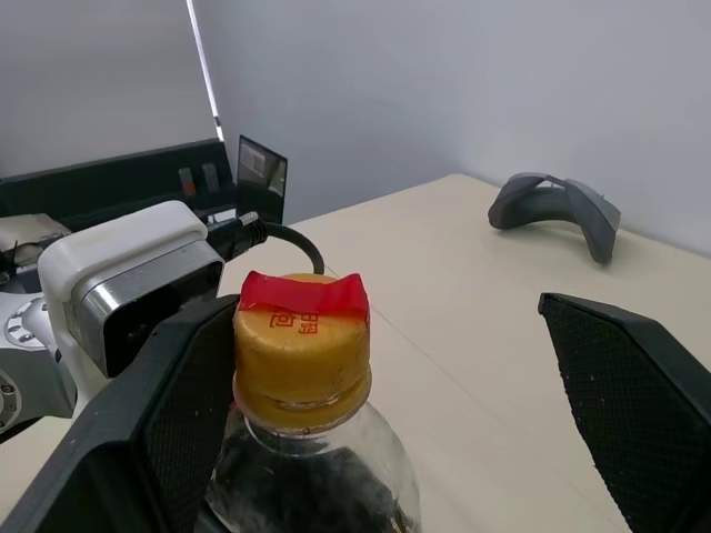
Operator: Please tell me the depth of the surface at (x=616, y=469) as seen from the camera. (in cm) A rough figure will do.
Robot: About 8 cm
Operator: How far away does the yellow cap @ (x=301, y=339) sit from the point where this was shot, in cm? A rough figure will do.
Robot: About 9 cm
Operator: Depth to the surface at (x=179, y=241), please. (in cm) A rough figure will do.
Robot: About 13 cm
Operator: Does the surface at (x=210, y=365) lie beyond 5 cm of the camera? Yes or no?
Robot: Yes
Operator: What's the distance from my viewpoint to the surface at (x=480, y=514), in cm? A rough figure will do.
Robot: About 29 cm
